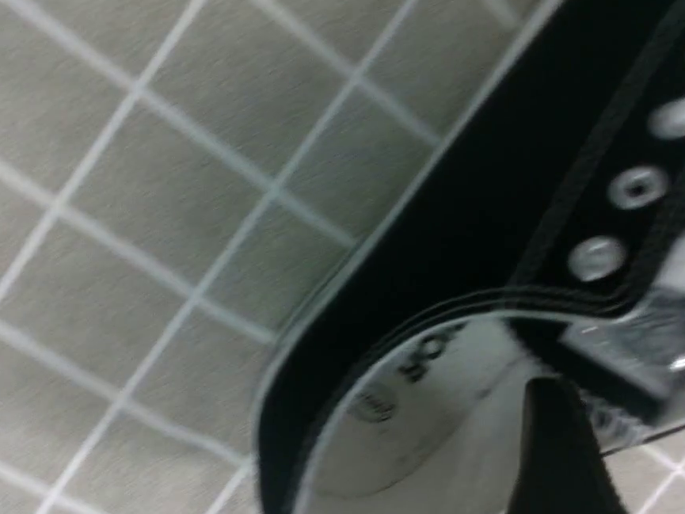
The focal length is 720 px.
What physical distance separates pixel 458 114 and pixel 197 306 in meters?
0.101

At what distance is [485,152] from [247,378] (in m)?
0.107

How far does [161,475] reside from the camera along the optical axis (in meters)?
0.246

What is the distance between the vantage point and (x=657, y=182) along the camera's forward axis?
171 millimetres

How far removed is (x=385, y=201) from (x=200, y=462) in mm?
109

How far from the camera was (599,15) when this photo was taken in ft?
0.628

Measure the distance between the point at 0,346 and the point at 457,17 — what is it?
0.170 m

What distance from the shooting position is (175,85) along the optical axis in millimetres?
209

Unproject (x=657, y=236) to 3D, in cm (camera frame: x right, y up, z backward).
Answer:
(7.6, 0.5, -16.9)

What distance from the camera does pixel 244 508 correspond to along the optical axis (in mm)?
253

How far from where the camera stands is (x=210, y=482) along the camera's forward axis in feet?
0.816

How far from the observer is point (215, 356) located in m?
0.236

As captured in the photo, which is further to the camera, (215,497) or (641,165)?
(215,497)

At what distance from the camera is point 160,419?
0.241 meters

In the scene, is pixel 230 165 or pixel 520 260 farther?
pixel 230 165

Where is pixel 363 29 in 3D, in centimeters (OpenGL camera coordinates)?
(0.6, 6.5, -20.7)

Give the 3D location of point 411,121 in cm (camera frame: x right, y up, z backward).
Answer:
(2.1, 4.1, -21.6)

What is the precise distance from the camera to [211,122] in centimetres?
21.3
